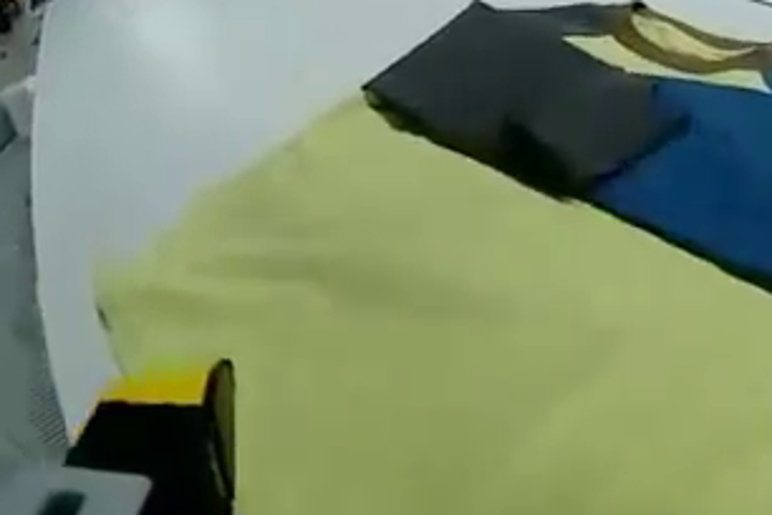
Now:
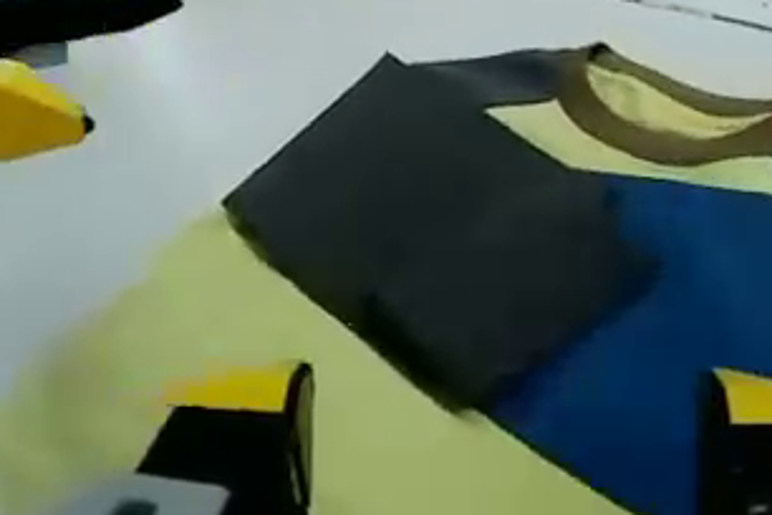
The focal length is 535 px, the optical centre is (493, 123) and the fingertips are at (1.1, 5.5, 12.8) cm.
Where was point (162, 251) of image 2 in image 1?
[300, 124]
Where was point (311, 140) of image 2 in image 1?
[431, 48]
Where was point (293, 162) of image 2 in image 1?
[419, 61]
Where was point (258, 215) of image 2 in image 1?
[393, 94]
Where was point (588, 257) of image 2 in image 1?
[647, 112]
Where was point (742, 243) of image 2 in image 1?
[738, 115]
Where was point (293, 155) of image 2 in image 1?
[418, 56]
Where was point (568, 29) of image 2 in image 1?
out of view
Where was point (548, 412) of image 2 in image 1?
[625, 195]
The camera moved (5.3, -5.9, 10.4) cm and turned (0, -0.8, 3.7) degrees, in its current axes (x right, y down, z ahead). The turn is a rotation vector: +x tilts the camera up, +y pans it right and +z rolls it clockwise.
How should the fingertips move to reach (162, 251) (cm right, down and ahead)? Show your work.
Same point in image 1: (300, 124)
Lens distortion: too large to triangulate
Estimated depth: about 24.2 cm
Right of the camera: about -17.8 cm
Down from the camera: about 6.9 cm
From the fingertips = (right, down, depth) - fingertips = (-17.8, 6.9, 24.2) - (1.1, 5.5, 12.8) = (-18.9, 1.4, 11.4) cm
Between the fingers? no
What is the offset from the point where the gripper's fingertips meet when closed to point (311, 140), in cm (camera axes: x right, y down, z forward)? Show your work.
Same point in image 1: (431, 48)
Lens distortion: small
Without the rotation = (431, 48) rotated by (0, 0.8, -3.7) degrees = (434, 52)
Parallax in x = 434 - 311 = 123 px
Pixels from centre = 434 - 493 = -59 px
Depth = (focal length * move right - pixels from centre * move ahead) / parallax = (535 * 5.3 - (-59) * 10.4) / 123 = (2835.5 - (-613.6)) / 123 = 3449.1 / 123 = 28.0 cm
Right of the camera: about -9.9 cm
Down from the camera: about 0.9 cm
From the fingertips = (right, down, depth) - fingertips = (-9.9, 0.9, 28.0) - (1.1, 5.5, 12.8) = (-11.0, -4.6, 15.2) cm
Between the fingers? no
